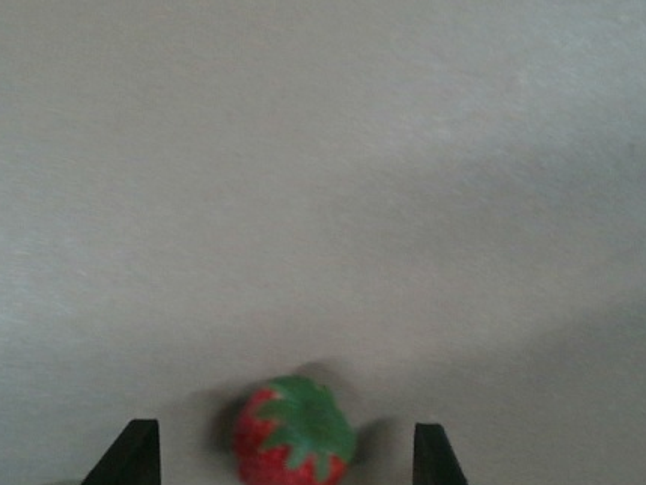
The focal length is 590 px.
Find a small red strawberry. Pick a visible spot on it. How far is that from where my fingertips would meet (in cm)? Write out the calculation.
Where the fingertips would meet: at (285, 468), depth ≈ 16.4 cm
Small red strawberry: at (295, 440), depth ≈ 14.9 cm
Forward = object depth - fingertip depth = 14.9 - 16.4 = -1.5 cm
Right of the fingertips ≈ 0.4 cm
Down from the fingertips ≈ -1.3 cm
Distance = √(forward² + right² + down²) = √((-1.5)² + 0.4² + (-1.3)²) = 2.0 cm
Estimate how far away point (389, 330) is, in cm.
17.2
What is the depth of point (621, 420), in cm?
17.4
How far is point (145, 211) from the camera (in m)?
0.17
